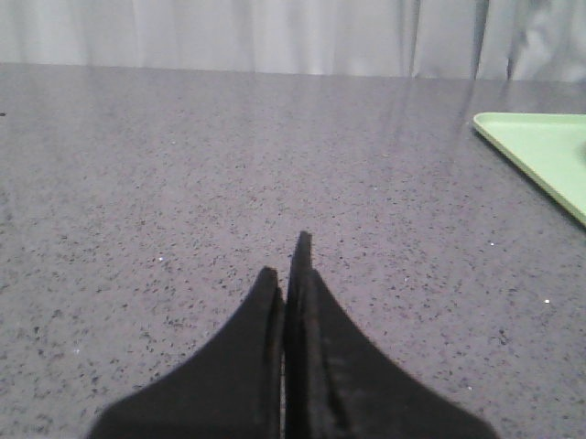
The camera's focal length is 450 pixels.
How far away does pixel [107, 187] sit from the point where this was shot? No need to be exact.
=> Relative to the camera, pixel [107, 187] sits at a depth of 14in.
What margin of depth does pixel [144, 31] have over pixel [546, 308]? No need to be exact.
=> The additional distance from the camera to pixel [144, 31], beyond pixel [546, 308], is 17in.
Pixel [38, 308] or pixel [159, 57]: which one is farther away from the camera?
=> Between pixel [38, 308] and pixel [159, 57], the greater distance from the camera belongs to pixel [159, 57].
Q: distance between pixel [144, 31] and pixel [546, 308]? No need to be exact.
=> Taking depth into account, pixel [144, 31] and pixel [546, 308] are 26in apart.
